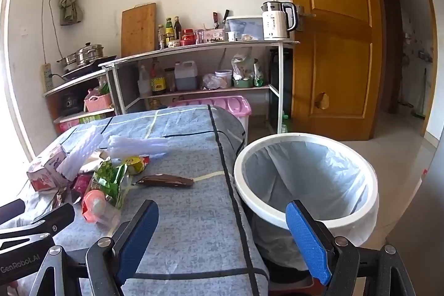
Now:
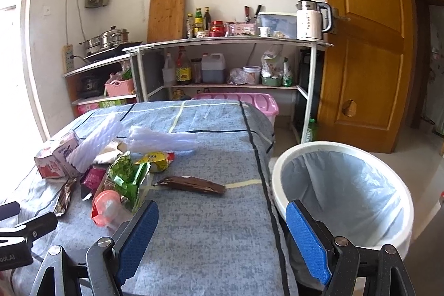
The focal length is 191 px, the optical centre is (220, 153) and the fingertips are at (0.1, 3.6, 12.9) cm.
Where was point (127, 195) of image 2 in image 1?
[110, 193]
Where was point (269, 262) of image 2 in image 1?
[231, 237]
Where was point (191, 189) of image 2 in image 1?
[164, 184]
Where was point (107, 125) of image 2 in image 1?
[90, 137]
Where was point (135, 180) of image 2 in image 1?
[116, 180]
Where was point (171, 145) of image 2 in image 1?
[145, 150]
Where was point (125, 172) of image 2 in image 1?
[108, 175]
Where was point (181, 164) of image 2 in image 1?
[155, 165]
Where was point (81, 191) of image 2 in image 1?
[71, 196]
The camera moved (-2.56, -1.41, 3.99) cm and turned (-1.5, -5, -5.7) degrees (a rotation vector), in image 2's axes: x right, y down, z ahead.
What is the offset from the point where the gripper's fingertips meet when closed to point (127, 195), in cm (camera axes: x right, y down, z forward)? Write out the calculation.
Match in image 1: (110, 193)
Lens distortion: large, but it has little effect on this depth
Without the rotation = (110, 193) rotated by (1.5, 5, 5.7) degrees = (129, 176)
Parallax in y = 176 - 195 = -19 px
Pixels from centre = 176 - 153 = 23 px
Depth = (focal length * move down - pixels from centre * move ahead) / parallax = (191 * (-1.41) - 23 * 3.99) / (-19) = (-269.31 - 91.77) / (-19) = -361.08 / (-19) = 19.0 cm
Right of the camera ~ -10.3 cm
Down from the camera ~ 4.7 cm
Offset = (right, down, depth) - fingertips = (-10.3, 4.7, 19.0) - (0.1, 3.6, 12.9) = (-10.4, 1.1, 6.1) cm
Between the fingers? no
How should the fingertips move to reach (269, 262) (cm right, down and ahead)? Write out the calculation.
Match in image 1: (231, 237)
Lens distortion: too large to triangulate
Estimated depth ~ 15.2 cm
Right of the camera ~ 4.5 cm
Down from the camera ~ 10.1 cm
Offset = (right, down, depth) - fingertips = (4.5, 10.1, 15.2) - (0.1, 3.6, 12.9) = (4.4, 6.5, 2.3) cm
Between the fingers? no
